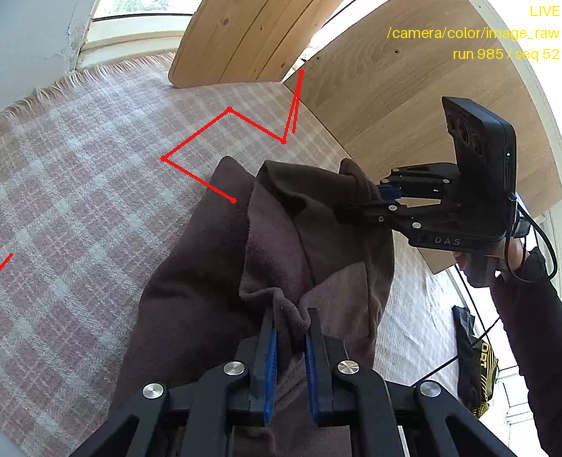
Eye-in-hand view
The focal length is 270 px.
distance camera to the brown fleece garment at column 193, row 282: 5.2 inches
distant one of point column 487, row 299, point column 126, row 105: point column 487, row 299
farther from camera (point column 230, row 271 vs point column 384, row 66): point column 384, row 66
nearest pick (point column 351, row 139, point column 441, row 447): point column 441, row 447
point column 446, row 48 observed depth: 10.5 inches
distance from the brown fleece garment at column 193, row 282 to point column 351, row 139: 14.1 inches
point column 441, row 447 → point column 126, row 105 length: 9.9 inches
